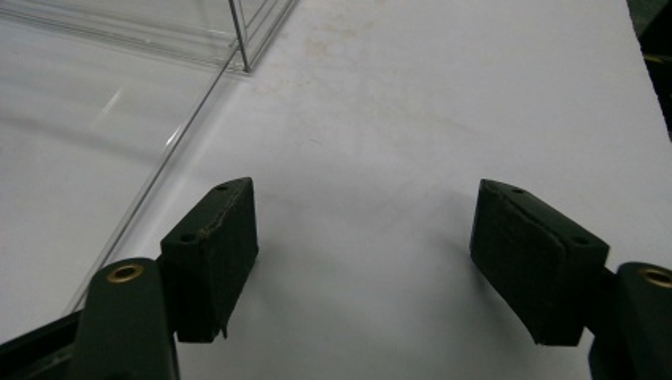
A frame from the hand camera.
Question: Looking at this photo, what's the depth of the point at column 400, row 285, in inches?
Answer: The depth is 4.2 in.

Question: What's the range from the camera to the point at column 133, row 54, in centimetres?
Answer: The depth is 15.6 cm.

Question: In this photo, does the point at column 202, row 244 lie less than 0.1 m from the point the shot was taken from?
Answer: yep

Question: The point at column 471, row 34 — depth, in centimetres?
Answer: It's 16.8 cm away.

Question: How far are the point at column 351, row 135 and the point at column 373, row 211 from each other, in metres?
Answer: Close to 0.034 m.

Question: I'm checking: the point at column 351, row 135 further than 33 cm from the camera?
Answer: nope

